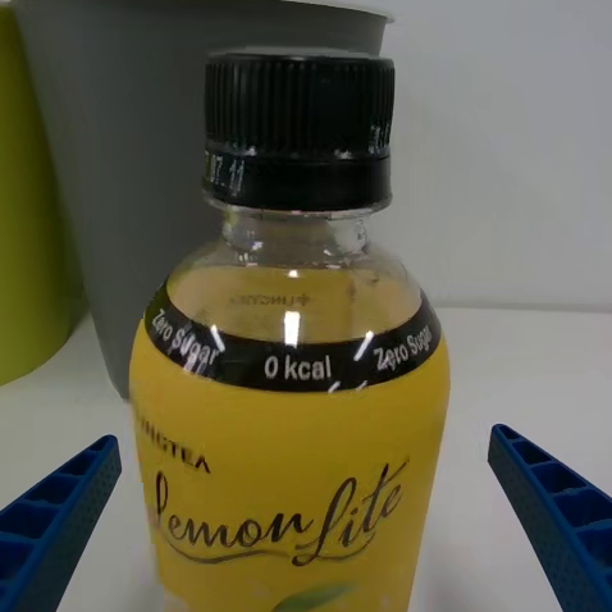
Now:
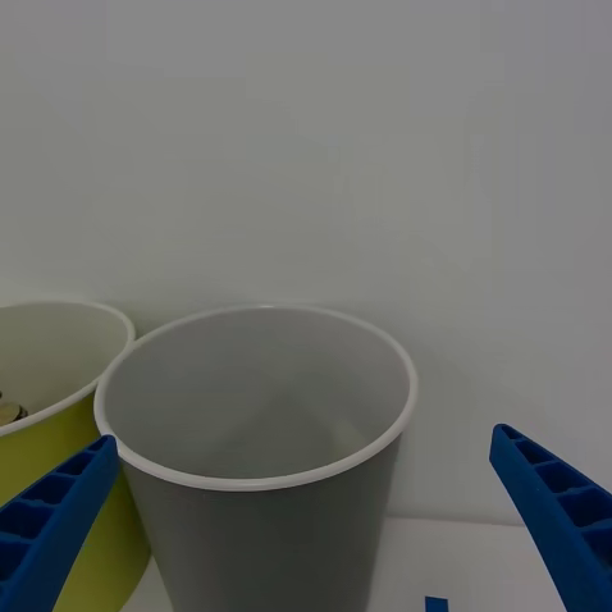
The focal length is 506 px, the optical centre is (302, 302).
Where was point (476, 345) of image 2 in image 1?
[442, 71]
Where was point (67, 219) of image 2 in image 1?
out of view
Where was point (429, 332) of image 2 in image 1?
[392, 54]
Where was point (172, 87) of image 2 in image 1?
out of view
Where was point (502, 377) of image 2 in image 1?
[467, 114]
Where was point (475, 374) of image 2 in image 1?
[439, 111]
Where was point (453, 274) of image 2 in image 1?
out of view
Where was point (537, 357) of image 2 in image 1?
[503, 87]
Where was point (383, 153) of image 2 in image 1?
out of view
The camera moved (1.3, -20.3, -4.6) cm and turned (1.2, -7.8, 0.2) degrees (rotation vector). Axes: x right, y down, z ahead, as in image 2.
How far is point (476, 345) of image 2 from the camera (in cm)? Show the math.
Same point in image 1: (442, 71)
Lens distortion: small
With the camera's turn undone = (442, 71) rotated by (-1.2, 7.8, -0.2) degrees = (517, 72)
Shift in y = 72 - 345 = -273 px
Pixels from centre = 72 - 302 = -230 px
Depth = (focal length * move down - pixels from centre * move ahead) / shift = (506 * (-20.3) - (-230) * (-4.6)) / (-273) = (-10271.8 - 1058) / (-273) = -11329.8 / (-273) = 41.5 cm
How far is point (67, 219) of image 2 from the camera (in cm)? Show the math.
Same point in image 1: out of view, so can't triangulate
Depth: about 41.4 cm
